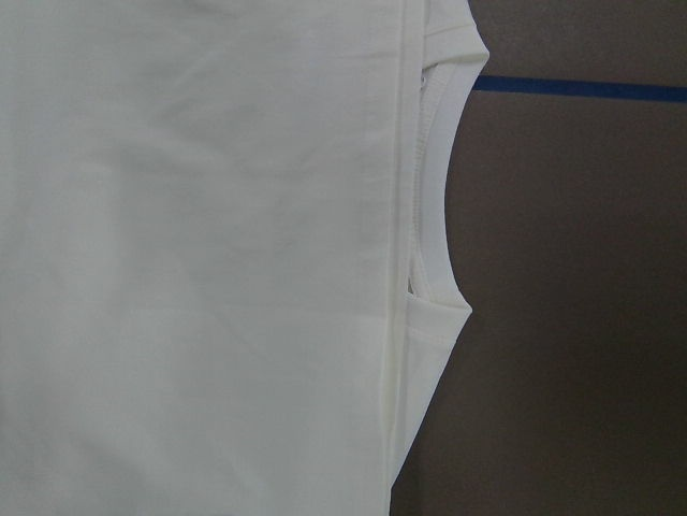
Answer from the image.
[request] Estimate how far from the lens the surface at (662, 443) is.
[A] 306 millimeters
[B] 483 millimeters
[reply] [A] 306 millimeters
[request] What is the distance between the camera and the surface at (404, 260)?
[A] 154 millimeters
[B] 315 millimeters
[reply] [B] 315 millimeters
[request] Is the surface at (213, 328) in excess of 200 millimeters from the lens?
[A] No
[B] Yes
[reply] [B] Yes
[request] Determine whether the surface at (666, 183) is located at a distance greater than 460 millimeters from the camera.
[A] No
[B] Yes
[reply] [A] No
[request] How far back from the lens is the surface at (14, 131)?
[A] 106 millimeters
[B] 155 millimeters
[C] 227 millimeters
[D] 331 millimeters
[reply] [D] 331 millimeters
